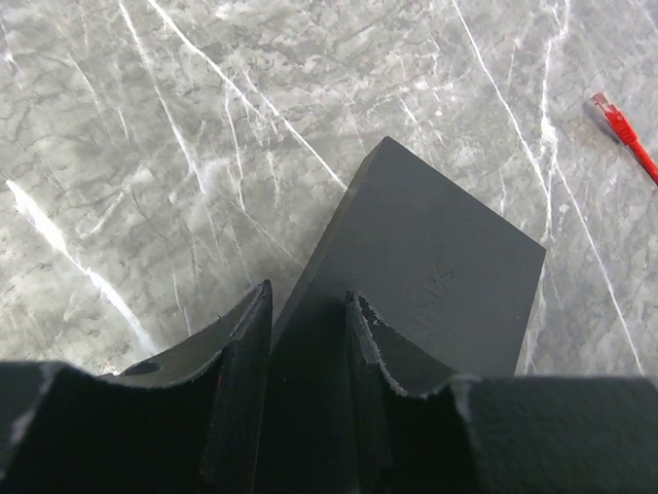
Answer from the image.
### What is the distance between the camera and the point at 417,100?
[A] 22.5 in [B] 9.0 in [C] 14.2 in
[B] 9.0 in

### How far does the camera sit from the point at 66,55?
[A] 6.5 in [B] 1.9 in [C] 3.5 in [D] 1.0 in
[A] 6.5 in

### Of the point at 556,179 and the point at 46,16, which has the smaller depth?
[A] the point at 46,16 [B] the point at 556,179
[A] the point at 46,16

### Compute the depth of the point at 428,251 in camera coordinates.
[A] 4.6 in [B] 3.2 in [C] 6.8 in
[C] 6.8 in

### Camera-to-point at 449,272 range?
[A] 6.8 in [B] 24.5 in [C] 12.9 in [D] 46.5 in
[A] 6.8 in

